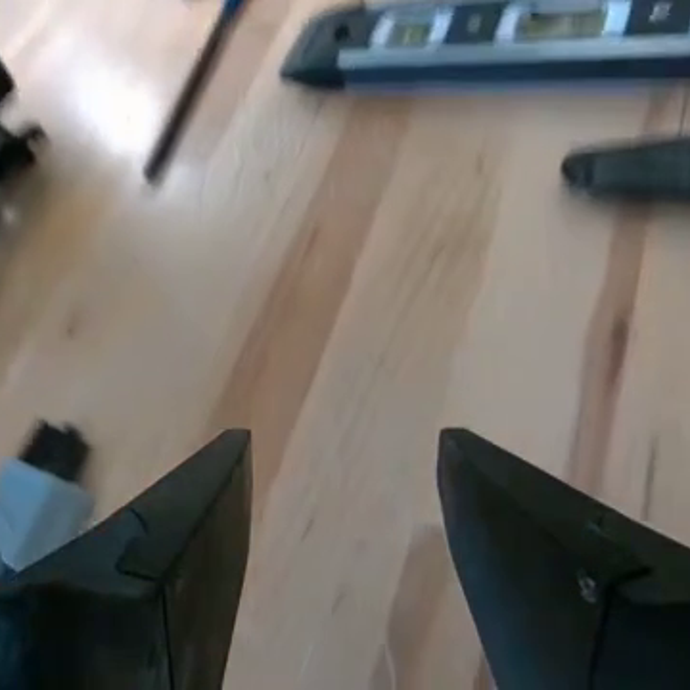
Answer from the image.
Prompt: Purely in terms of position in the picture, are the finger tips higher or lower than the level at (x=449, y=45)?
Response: lower

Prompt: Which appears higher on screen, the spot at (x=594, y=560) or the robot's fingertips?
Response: the robot's fingertips

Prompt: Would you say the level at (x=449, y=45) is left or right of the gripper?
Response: right

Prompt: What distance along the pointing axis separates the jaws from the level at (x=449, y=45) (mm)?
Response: ~170 mm

